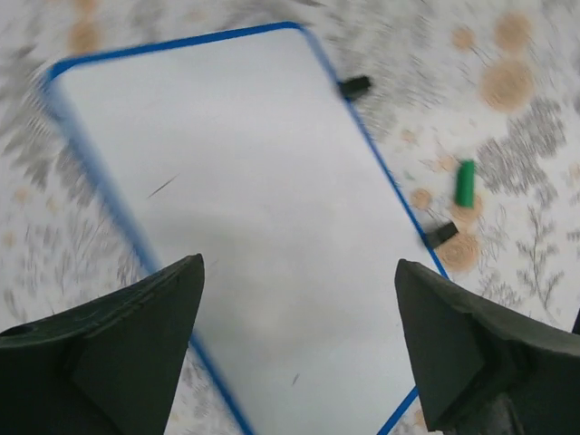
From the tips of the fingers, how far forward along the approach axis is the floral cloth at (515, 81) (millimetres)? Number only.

217

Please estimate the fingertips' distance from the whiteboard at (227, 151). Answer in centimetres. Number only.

13.8

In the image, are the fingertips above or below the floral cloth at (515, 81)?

below

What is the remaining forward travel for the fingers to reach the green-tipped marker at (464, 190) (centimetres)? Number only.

15.6

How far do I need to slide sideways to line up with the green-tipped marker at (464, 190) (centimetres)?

right: 14.3

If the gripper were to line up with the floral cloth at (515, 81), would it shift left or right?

right

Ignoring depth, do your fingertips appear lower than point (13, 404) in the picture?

no

